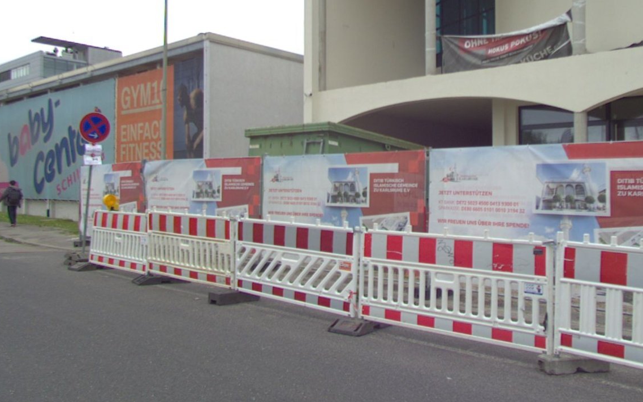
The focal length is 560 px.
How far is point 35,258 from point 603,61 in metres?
13.5

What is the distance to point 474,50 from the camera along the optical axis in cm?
1499

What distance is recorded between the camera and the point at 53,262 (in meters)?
12.0

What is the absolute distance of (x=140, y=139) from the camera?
26.5 metres

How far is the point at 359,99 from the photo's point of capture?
57.8ft

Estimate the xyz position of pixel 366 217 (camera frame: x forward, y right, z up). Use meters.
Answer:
(8.42, 0.68, -0.24)

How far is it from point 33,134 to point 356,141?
28.7 metres

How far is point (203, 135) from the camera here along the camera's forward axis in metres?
22.7

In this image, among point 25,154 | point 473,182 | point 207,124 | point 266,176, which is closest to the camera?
point 473,182

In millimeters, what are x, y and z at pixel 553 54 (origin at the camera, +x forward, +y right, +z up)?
(13595, 5809, 3548)

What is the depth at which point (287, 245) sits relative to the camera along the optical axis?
6.89 m

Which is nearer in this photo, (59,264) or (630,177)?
(630,177)

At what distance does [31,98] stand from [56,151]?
564 centimetres

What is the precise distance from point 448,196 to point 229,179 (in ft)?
15.1

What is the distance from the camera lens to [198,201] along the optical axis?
11.2 m

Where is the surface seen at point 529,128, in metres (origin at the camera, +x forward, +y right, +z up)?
(15.69, 5.93, 2.01)

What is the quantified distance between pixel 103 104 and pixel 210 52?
915 centimetres

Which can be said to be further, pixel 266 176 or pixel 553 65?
pixel 553 65

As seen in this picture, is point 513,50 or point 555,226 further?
point 513,50

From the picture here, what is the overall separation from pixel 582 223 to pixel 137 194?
9.22 metres

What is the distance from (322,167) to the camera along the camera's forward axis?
9.08 metres

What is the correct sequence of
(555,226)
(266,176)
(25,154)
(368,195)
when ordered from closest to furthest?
(555,226)
(368,195)
(266,176)
(25,154)

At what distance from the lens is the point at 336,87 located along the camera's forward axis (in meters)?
19.5
